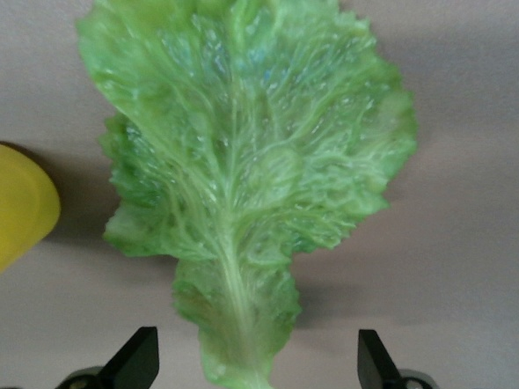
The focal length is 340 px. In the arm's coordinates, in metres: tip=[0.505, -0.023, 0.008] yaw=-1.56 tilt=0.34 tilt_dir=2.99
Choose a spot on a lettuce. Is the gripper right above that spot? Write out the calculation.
Lettuce: pixel (260, 132)
Going straight down, the gripper lands at: (261, 336)
Offset right in the picture ≈ 0.004 m
Offset up in the picture ≈ 0.099 m
Picture right, in the arm's axes = (cos(yaw), sin(yaw)) = (cos(-1.56), sin(-1.56)) = (0.011, -1.000)
Picture up, in the arm's axes = (-sin(yaw), cos(yaw)) = (1.000, 0.011)
Move = offset right × picture right + offset up × picture up = 0.004 × (0.011, -1.000) + 0.099 × (1.000, 0.011) = (0.099, -0.003) m
Target = tip + move = (0.505, -0.023) + (0.099, -0.003) = (0.604, -0.026) m
Length of the move = √(0.099² + (-0.003)²) = 0.099 m
Lined up (within 0.02 m)? 0.099 ≥ 0.02, so no
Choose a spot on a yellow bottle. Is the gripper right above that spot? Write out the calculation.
Yellow bottle: pixel (30, 206)
Going straight down, the gripper lands at: (261, 336)
Offset right in the picture ≈ -0.089 m
Offset up in the picture ≈ 0.070 m
Picture right, in the arm's axes = (cos(yaw), sin(yaw)) = (cos(-1.56), sin(-1.56)) = (0.011, -1.000)
Picture up, in the arm's axes = (-sin(yaw), cos(yaw)) = (1.000, 0.011)
Move = offset right × picture right + offset up × picture up = -0.089 × (0.011, -1.000) + 0.070 × (1.000, 0.011) = (0.069, 0.090) m
Target = tip + move = (0.505, -0.023) + (0.069, 0.090) = (0.574, 0.067) m
Length of the move = √(0.069² + 0.090²) = 0.113 m
Lined up (within 0.02 m)? 0.113 ≥ 0.02, so no
